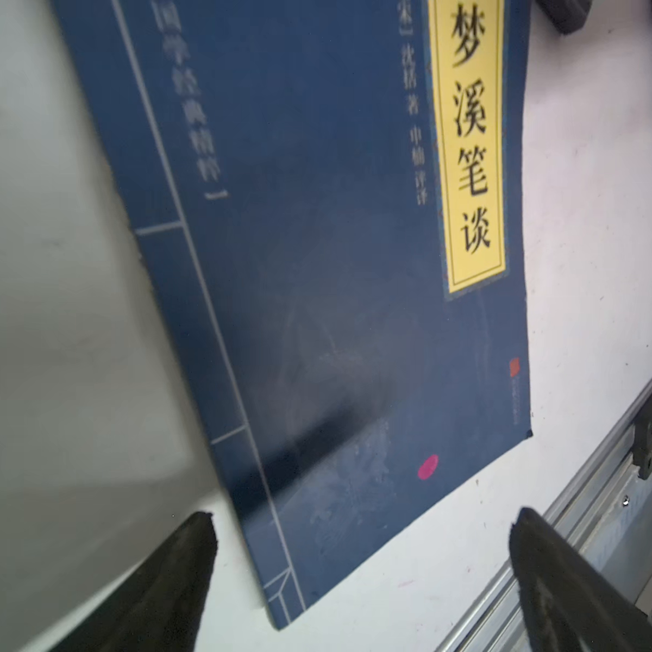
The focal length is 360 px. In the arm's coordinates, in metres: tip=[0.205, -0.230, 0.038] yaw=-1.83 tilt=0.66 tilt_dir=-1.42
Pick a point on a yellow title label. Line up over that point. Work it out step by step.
Yellow title label: pixel (467, 25)
Where the gripper would land: (308, 463)
Gap right in the picture ≈ 0.057 m
Gap up in the picture ≈ 0.132 m
Picture right, in the arm's axes = (cos(yaw), sin(yaw)) = (cos(-1.83), sin(-1.83)) = (-0.256, -0.967)
Picture up, in the arm's axes = (-sin(yaw), cos(yaw)) = (0.967, -0.256)
Move = gap right × picture right + gap up × picture up = 0.057 × (-0.256, -0.967) + 0.132 × (0.967, -0.256) = (0.113, -0.089) m
New position = tip + move = (0.205, -0.230) + (0.113, -0.089) = (0.318, -0.319) m
Distance to move = √(0.113² + (-0.089)²) = 0.144 m
Lined up to begin with (within 0.02 m)? 0.144 ≥ 0.02, so no
